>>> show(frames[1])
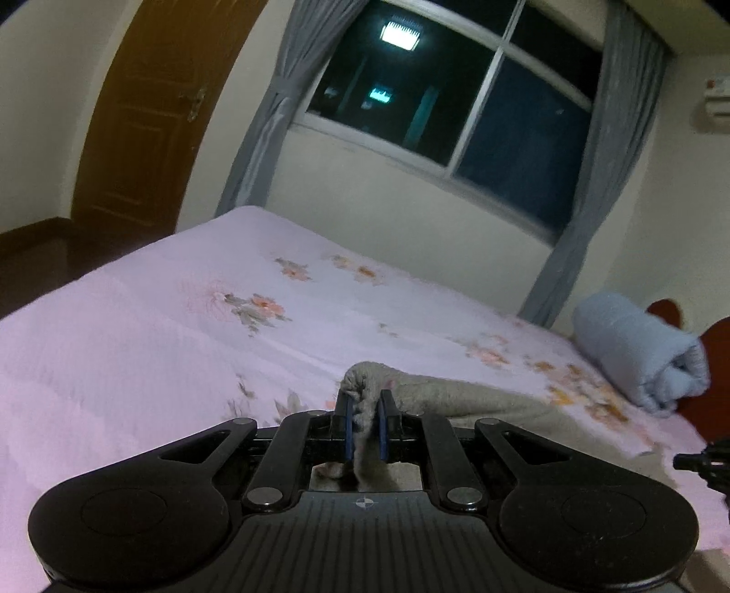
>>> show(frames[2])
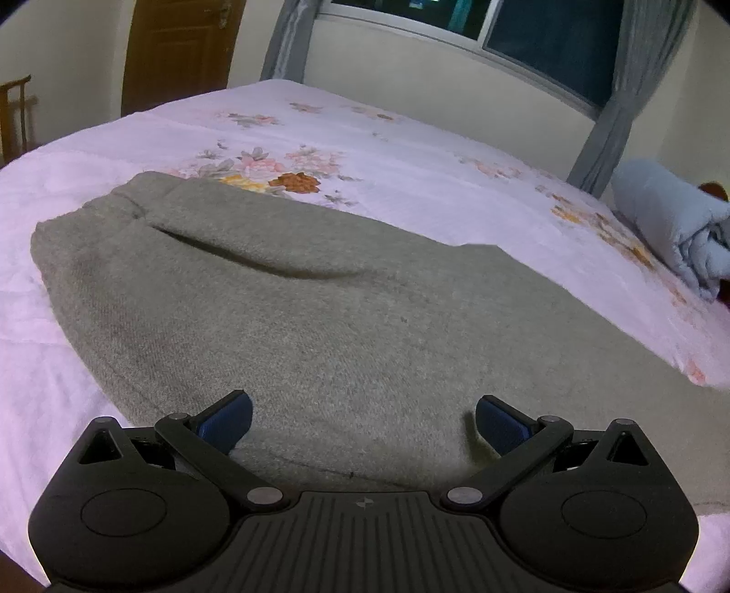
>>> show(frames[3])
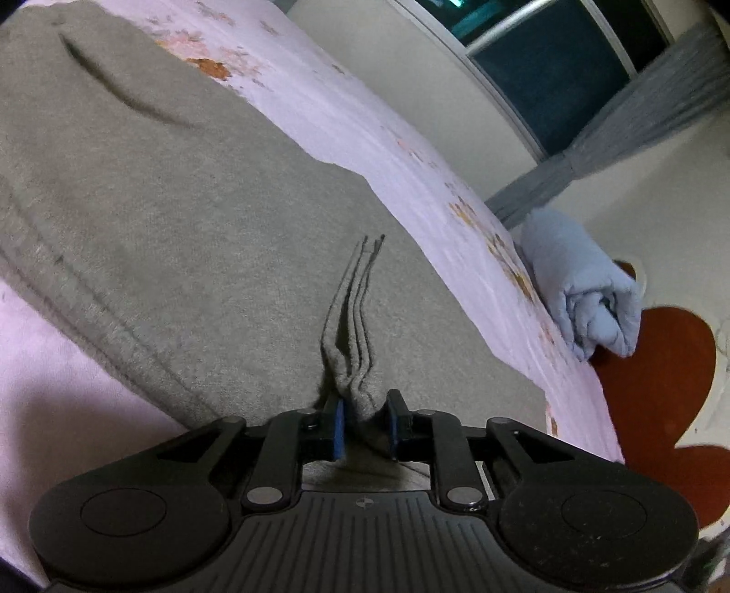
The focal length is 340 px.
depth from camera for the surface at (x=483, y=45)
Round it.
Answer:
50 inches
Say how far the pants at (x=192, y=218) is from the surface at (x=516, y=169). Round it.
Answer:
77 inches
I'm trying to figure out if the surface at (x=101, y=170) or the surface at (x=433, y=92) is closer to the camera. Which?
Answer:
The surface at (x=101, y=170)
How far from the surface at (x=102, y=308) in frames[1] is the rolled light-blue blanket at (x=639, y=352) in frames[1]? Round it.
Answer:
54 inches
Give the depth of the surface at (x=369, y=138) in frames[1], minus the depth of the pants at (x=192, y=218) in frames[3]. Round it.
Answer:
54 inches
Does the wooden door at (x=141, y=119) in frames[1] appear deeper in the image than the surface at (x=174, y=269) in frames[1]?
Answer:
Yes
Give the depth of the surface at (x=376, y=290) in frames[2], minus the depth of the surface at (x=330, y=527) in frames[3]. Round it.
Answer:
7 inches
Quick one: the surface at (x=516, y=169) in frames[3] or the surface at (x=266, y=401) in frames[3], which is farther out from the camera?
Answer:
The surface at (x=516, y=169) in frames[3]
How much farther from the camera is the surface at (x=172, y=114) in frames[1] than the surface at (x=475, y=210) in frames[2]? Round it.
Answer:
33 inches
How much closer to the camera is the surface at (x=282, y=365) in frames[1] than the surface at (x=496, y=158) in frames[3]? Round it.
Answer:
48 inches
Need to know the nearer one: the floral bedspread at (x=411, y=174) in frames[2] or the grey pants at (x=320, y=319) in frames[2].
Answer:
The grey pants
